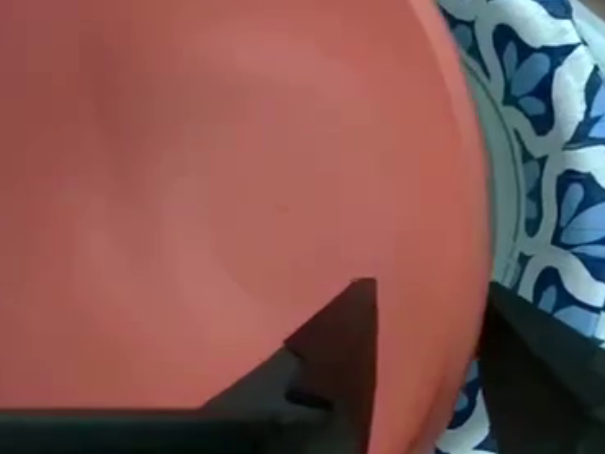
### What is the depth value of pixel <246, 227>?
16.5 centimetres

### What's the depth to pixel <2, 259>?
16.4 centimetres

### Does the camera see pixel <218, 202> at a greater distance than pixel <394, 130>? Write 1 for yes and 0 for no.
1

### Estimate the true distance between pixel <2, 259> and pixel <218, 202>.
6.2 centimetres

### Between pixel <246, 227> and pixel <2, 130>, what's the distance?
7.3 centimetres

### Measure how far pixel <394, 130> and pixel <430, 17> are from each other.
3.9 centimetres

